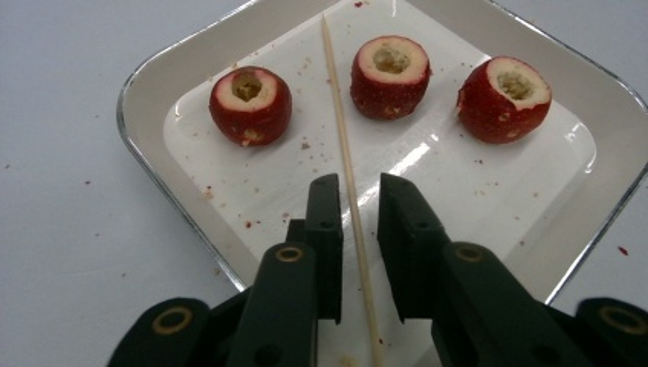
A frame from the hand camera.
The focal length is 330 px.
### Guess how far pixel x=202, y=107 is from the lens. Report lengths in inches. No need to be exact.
5 inches

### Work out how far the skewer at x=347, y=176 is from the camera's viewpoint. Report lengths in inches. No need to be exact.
5 inches

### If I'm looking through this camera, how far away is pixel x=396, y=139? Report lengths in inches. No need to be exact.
5 inches

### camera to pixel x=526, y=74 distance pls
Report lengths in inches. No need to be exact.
5 inches

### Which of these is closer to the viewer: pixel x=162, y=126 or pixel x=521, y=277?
pixel x=521, y=277

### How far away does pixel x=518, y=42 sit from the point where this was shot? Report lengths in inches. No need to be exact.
6 inches

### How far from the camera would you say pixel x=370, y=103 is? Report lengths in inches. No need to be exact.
5 inches

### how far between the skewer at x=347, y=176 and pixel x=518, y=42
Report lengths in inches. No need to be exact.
4 inches

